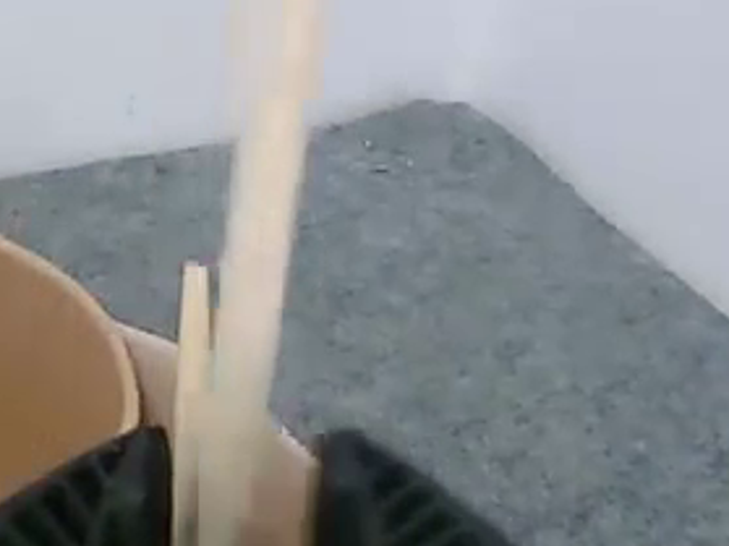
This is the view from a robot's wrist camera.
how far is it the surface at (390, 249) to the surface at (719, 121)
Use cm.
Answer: 15.8
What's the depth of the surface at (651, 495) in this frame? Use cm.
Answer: 48.0
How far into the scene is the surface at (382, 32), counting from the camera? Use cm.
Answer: 60.9
